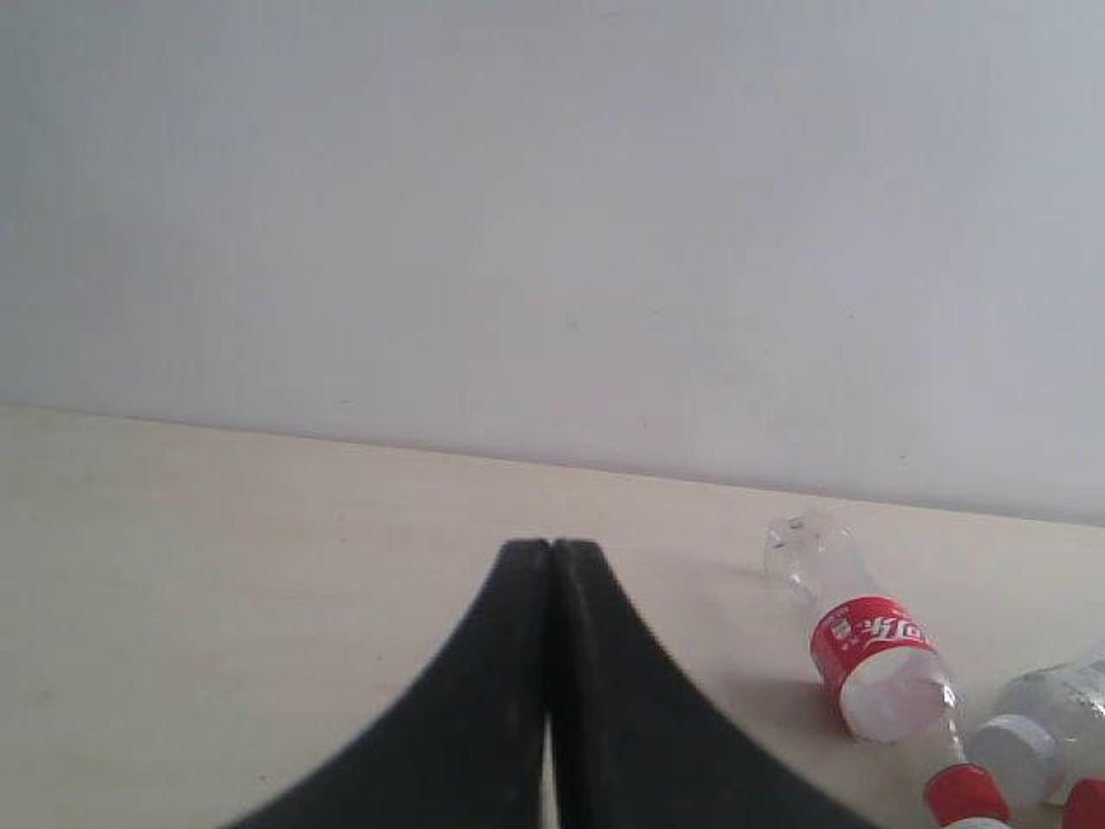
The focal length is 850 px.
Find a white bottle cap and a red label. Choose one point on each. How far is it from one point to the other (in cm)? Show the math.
White bottle cap: pixel (1010, 746), depth ≈ 42.9 cm
Red label: pixel (869, 626), depth ≈ 45.7 cm
Offset in the image plane ≈ 7.9 cm
Depth offset = 45.7 − 42.9 = 2.8 cm
Distance = √(offset in the image plane² + depth offset²) = √(7.9² + 2.8²) = 8.4 cm
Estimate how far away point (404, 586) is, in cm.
51.9
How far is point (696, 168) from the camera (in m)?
0.65
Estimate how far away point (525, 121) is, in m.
0.62
